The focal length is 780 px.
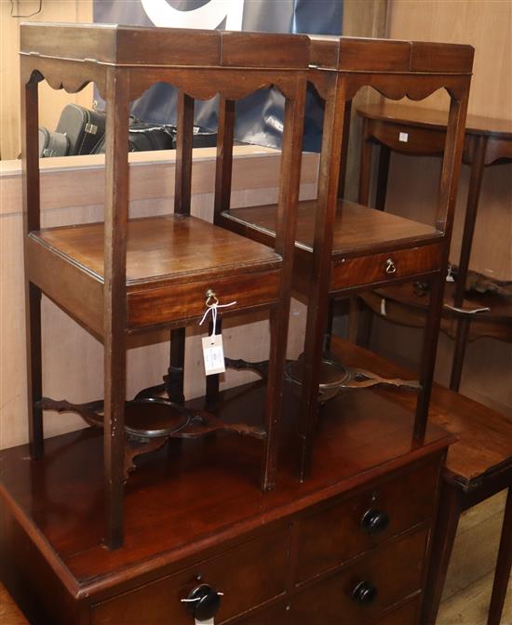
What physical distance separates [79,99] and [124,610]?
3019 millimetres

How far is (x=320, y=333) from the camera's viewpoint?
4.60 ft

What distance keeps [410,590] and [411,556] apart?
92 millimetres

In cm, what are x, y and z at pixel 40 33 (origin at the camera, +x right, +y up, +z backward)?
(-34, 43, -122)

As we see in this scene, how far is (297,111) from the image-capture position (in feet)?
4.04

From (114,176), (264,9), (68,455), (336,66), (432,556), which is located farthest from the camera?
(264,9)

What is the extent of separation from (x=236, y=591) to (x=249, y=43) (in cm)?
95

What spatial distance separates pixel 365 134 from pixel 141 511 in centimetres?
144

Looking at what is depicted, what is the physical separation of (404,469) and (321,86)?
800 millimetres

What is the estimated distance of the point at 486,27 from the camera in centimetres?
238

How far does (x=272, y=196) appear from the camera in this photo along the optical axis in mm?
1816

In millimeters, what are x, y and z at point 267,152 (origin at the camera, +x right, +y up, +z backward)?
(27, 376, -1833)

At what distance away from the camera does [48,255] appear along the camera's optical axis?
1.30 metres

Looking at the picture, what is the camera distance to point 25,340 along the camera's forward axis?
4.94 ft

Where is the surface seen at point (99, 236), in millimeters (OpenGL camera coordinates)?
(-271, 131, -1352)

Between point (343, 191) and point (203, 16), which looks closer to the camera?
point (343, 191)

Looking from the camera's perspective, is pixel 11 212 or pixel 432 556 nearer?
pixel 11 212

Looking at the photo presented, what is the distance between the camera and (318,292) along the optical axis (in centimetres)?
137

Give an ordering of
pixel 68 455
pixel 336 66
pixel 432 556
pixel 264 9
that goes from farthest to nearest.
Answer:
pixel 264 9 > pixel 432 556 > pixel 68 455 > pixel 336 66

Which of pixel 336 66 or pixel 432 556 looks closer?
pixel 336 66

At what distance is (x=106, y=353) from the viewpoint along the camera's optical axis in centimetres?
116

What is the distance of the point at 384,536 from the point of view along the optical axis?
1665mm

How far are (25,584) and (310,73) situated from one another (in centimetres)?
104
